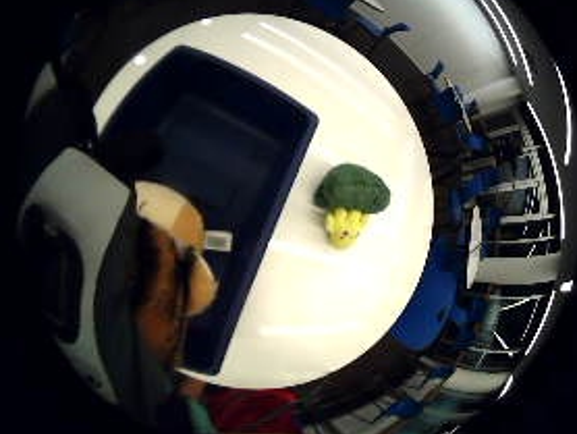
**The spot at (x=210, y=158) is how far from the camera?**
~22.3 centimetres

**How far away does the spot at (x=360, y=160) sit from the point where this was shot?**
~32.5 centimetres

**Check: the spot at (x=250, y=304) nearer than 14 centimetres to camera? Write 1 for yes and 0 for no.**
0

